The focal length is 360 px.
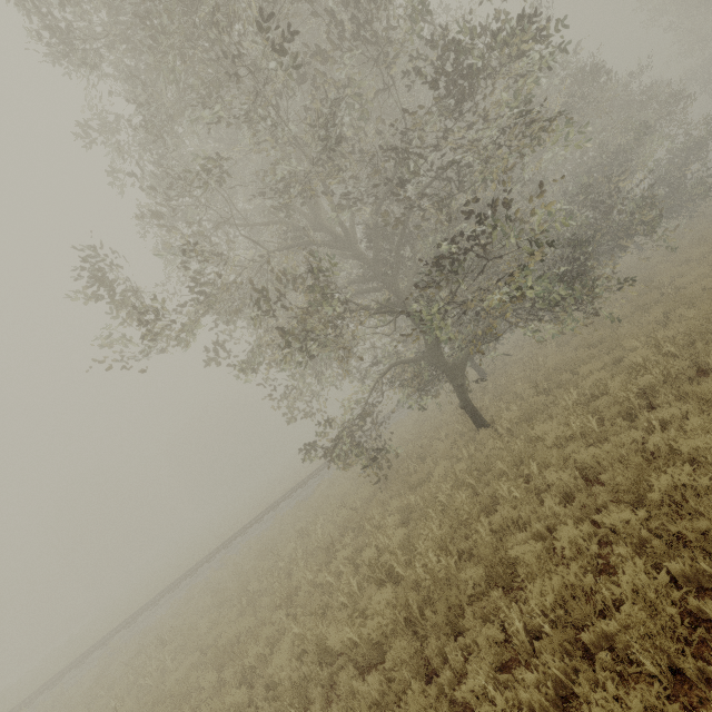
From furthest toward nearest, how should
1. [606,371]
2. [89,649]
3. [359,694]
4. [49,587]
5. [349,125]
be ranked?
1. [49,587]
2. [89,649]
3. [349,125]
4. [606,371]
5. [359,694]

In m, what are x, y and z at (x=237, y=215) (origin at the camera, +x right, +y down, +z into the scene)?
(-4.78, -5.67, 14.35)

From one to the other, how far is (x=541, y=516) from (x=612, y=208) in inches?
487

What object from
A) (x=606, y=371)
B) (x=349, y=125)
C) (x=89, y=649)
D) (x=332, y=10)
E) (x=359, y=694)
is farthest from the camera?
(x=89, y=649)

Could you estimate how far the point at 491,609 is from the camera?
520cm

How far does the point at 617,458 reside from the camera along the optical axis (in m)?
6.34

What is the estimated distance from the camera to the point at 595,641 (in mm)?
4039

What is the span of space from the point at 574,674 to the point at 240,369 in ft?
29.9

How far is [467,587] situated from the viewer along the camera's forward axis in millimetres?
5652

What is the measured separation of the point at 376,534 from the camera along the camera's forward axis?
8.82m

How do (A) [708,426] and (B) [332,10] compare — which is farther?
(B) [332,10]

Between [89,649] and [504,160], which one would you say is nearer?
[504,160]

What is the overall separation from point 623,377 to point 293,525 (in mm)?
15251

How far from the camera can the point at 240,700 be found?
6.68 m

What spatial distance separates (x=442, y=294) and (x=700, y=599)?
387 inches

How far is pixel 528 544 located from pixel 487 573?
0.80m

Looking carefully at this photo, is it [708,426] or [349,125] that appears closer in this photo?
[708,426]

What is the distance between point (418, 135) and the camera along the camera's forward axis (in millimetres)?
7293

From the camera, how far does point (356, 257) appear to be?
39.7 feet

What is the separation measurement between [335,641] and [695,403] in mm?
7521

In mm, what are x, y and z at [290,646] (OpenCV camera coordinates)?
(-1375, 6148, 7523)

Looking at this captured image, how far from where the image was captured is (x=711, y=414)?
18.4 feet
